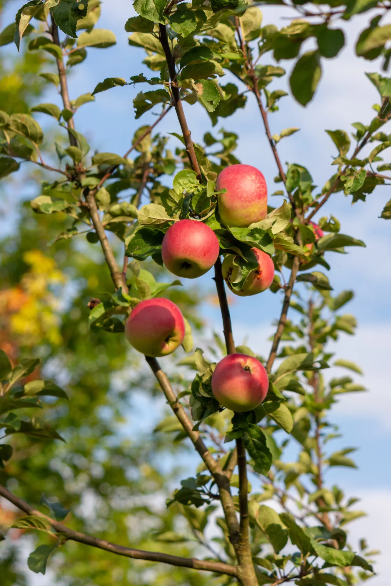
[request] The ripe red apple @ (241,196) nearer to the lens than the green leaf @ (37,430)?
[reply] Yes.
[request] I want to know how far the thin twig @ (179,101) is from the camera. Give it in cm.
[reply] About 98.6 centimetres from the camera.
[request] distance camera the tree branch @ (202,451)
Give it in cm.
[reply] Maybe 110.3 centimetres.
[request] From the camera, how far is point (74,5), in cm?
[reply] About 91.2 centimetres from the camera.
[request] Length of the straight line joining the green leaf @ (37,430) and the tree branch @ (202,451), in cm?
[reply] About 27.3 centimetres.
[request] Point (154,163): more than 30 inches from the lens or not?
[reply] Yes.
